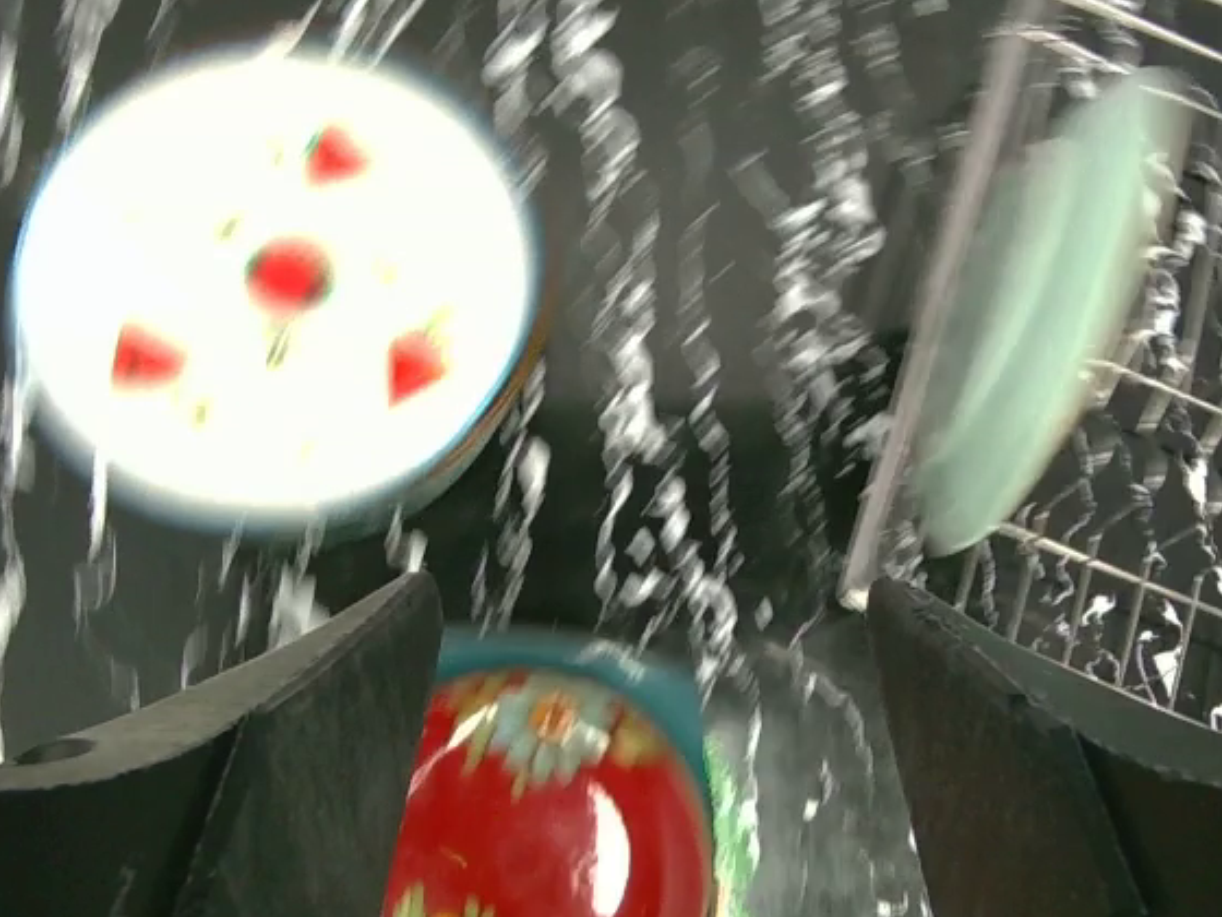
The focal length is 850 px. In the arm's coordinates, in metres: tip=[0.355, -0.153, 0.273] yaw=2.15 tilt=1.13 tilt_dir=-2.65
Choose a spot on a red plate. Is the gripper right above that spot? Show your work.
Red plate: pixel (553, 850)
Spot straight below the gripper: (577, 664)
Offset right in the picture: about -0.007 m
Offset up in the picture: about -0.072 m
Picture right, in the arm's axes = (cos(yaw), sin(yaw)) = (cos(2.15), sin(2.15)) = (-0.547, 0.837)
Picture up, in the arm's axes = (-sin(yaw), cos(yaw)) = (-0.837, -0.547)
Move = offset right * picture right + offset up * picture up = -0.007 * (-0.547, 0.837) + (-0.072) * (-0.837, -0.547) = (0.064, 0.034) m
Goal = tip + move = (0.355, -0.153) + (0.064, 0.034) = (0.419, -0.119) m
Distance to move = sqrt(0.064^2 + 0.034^2) = 0.072 m
Lined up (within 0.02 m)? 0.072 >= 0.02, so no
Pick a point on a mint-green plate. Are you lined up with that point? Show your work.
Mint-green plate: pixel (989, 461)
Spot straight below the gripper: (577, 664)
Offset right in the picture: about 0.137 m
Offset up in the picture: about 0.069 m
Picture right, in the arm's axes = (cos(yaw), sin(yaw)) = (cos(2.15), sin(2.15)) = (-0.547, 0.837)
Picture up, in the arm's axes = (-sin(yaw), cos(yaw)) = (-0.837, -0.547)
Move = offset right * picture right + offset up * picture up = 0.137 * (-0.547, 0.837) + 0.069 * (-0.837, -0.547) = (-0.133, 0.077) m
Goal = tip + move = (0.355, -0.153) + (-0.133, 0.077) = (0.222, -0.076) m
Distance to move = sqrt((-0.133)^2 + 0.077^2) = 0.154 m
Lined up (within 0.02 m)? 0.154 >= 0.02, so no
